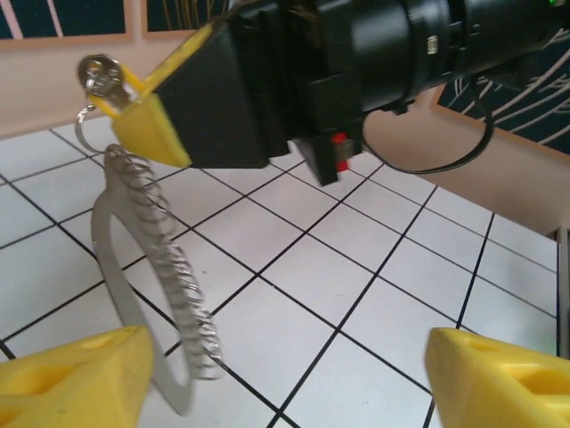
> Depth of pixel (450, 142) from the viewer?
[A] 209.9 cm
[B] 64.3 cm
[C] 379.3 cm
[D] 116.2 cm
B
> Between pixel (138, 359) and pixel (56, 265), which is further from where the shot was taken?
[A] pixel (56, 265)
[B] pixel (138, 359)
A
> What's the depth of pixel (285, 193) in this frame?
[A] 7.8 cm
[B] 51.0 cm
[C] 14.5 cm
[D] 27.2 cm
B
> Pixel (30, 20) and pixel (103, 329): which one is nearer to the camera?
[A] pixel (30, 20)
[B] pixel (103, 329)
B
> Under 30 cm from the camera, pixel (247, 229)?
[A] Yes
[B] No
B
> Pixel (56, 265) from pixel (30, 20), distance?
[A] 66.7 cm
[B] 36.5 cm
B
